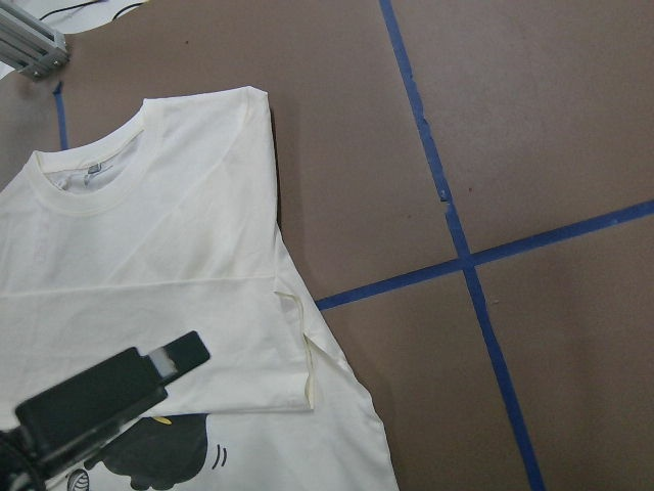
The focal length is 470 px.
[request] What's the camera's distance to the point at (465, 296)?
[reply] It's roughly 15 in from the lens.
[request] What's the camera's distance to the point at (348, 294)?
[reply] It's roughly 16 in from the lens.
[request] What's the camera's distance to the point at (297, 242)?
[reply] It's roughly 17 in from the lens.
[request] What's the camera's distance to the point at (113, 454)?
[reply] It's roughly 18 in from the lens.
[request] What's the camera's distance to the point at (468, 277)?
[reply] It's roughly 15 in from the lens.
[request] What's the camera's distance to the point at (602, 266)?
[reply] It's roughly 14 in from the lens.
